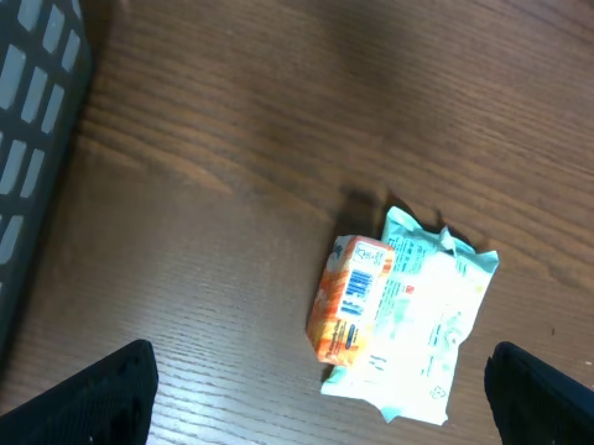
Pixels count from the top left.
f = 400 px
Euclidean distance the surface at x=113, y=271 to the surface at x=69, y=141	3.6 in
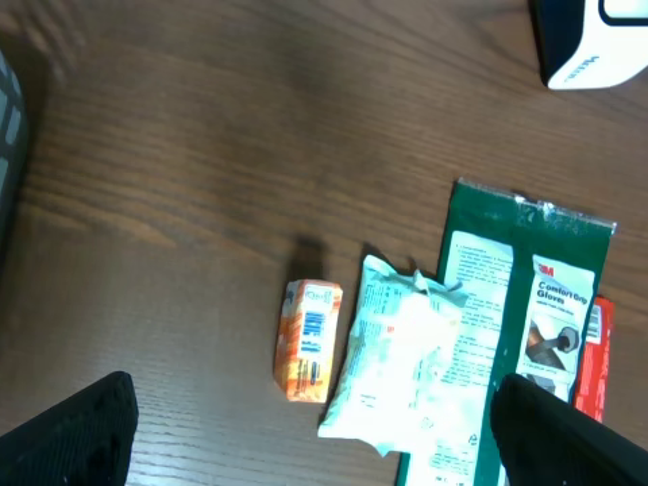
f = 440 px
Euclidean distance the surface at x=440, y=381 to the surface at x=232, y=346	6.1 in
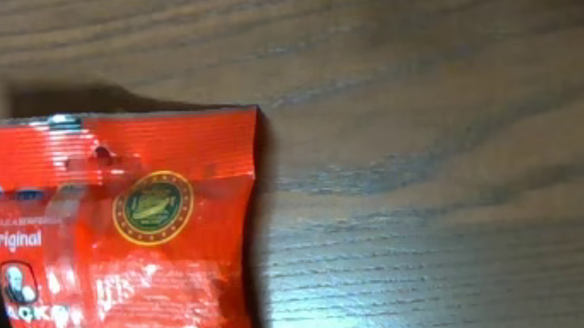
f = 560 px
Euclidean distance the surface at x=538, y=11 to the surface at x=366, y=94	2.4 in
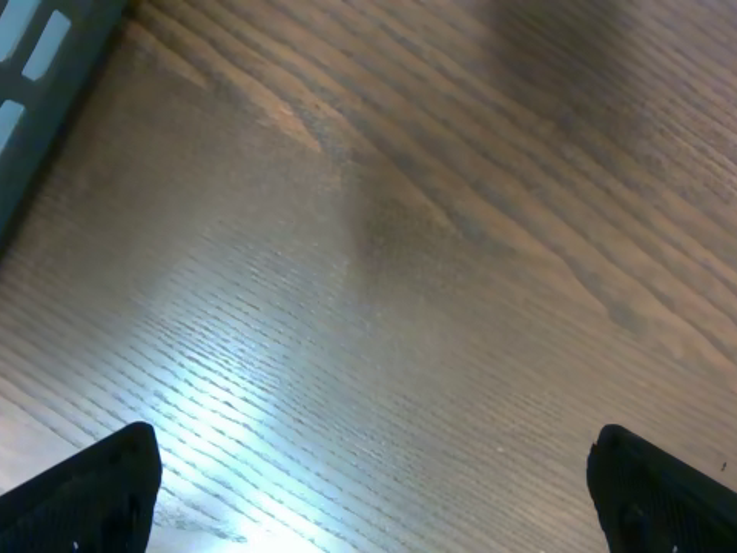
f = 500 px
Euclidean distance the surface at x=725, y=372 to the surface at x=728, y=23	6.9 in
